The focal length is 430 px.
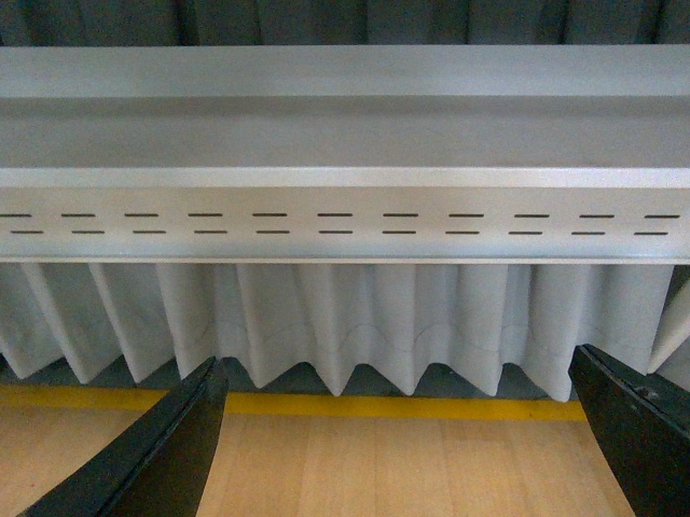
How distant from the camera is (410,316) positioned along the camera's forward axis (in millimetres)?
744

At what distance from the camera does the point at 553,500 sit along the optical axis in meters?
0.65

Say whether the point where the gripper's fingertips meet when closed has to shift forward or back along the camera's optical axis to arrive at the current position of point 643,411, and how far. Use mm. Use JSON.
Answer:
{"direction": "back", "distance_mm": 25}

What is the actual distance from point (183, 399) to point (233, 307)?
73.9 cm

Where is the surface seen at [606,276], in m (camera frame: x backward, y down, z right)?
(-0.709, 0.021, 0.434)

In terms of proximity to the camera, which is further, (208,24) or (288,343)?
(288,343)

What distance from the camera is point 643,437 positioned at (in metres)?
0.08

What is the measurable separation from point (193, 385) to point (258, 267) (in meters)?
0.65

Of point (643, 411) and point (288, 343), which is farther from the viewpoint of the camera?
point (288, 343)

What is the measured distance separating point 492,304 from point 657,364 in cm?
32.2

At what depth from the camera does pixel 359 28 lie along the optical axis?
565 mm

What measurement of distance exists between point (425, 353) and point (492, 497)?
0.854 feet

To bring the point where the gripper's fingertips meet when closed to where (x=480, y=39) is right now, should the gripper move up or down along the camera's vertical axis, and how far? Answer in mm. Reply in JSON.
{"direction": "up", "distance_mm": 312}

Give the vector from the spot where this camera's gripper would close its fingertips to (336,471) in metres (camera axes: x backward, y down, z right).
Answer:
(-0.595, 0.316, -0.022)

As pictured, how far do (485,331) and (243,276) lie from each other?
431 mm

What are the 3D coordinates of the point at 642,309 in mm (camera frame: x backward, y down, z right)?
(-699, 76, 487)

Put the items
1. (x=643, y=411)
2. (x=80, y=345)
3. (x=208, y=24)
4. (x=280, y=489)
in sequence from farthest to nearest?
1. (x=80, y=345)
2. (x=280, y=489)
3. (x=208, y=24)
4. (x=643, y=411)

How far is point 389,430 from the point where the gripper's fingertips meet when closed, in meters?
0.70

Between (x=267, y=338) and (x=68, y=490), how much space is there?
0.73m

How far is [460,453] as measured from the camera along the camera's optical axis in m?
0.71

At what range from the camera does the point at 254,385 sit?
79.8cm

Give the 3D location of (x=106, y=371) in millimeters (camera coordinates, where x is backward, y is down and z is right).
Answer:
(-843, 213, -474)

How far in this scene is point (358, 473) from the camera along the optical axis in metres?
0.69

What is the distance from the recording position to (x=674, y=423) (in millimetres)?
70

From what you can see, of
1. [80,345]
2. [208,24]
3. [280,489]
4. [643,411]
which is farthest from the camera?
[80,345]

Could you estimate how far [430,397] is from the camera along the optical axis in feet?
2.61

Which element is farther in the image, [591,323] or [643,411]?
[591,323]
